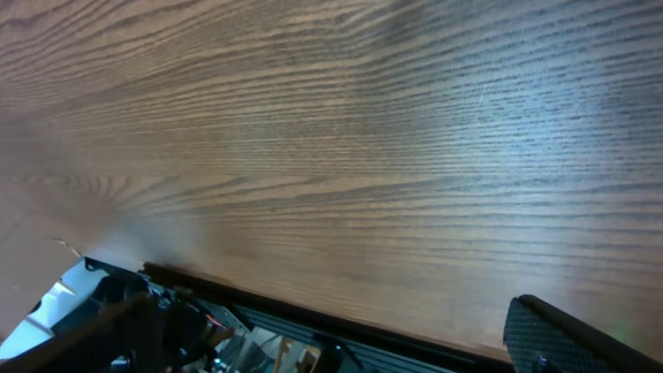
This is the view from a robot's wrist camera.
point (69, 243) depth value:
877 mm
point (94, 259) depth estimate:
876 mm
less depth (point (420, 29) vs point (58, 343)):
Point (58, 343)
